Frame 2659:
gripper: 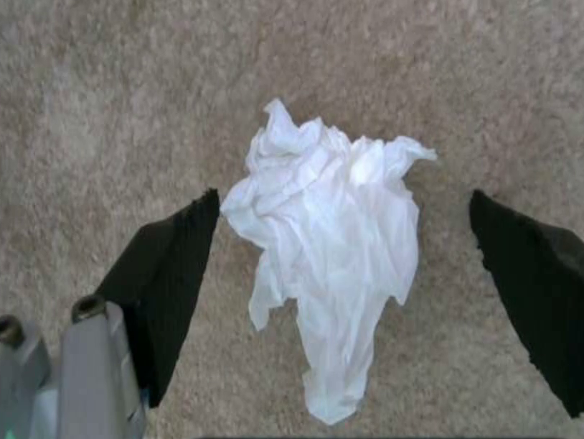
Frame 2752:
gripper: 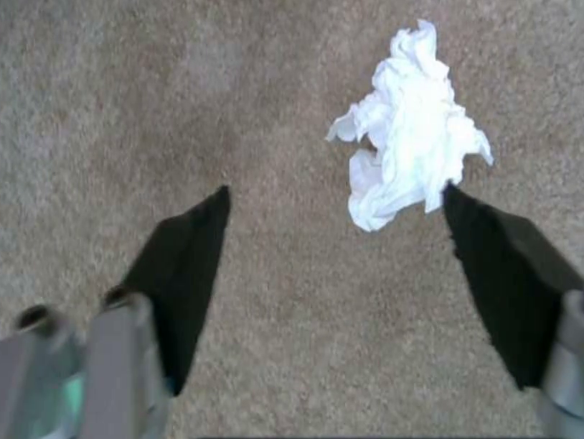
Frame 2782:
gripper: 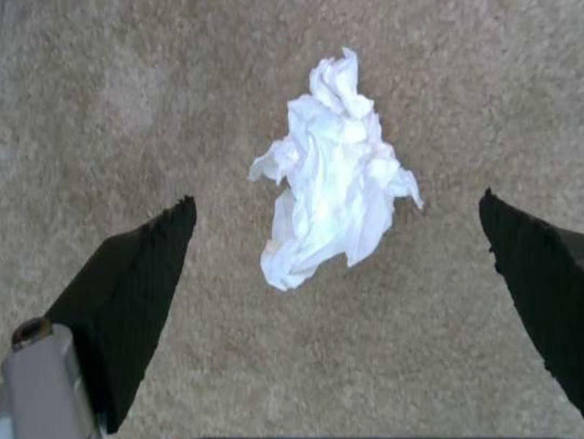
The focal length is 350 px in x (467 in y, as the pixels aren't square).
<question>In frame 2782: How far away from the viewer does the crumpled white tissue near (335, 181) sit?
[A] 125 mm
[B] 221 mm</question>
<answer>A</answer>
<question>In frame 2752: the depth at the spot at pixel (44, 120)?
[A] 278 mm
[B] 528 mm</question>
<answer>A</answer>
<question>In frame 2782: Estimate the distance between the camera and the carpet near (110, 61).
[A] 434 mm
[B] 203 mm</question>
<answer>B</answer>
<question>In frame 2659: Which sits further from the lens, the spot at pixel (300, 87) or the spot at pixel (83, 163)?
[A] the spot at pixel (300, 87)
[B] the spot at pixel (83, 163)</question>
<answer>B</answer>
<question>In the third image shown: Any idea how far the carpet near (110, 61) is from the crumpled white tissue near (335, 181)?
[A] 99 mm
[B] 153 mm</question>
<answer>B</answer>
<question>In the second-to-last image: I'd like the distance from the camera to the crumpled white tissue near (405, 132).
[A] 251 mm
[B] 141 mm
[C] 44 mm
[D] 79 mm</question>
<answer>B</answer>
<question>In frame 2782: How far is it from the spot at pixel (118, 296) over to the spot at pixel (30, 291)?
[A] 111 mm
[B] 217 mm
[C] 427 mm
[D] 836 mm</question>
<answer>B</answer>
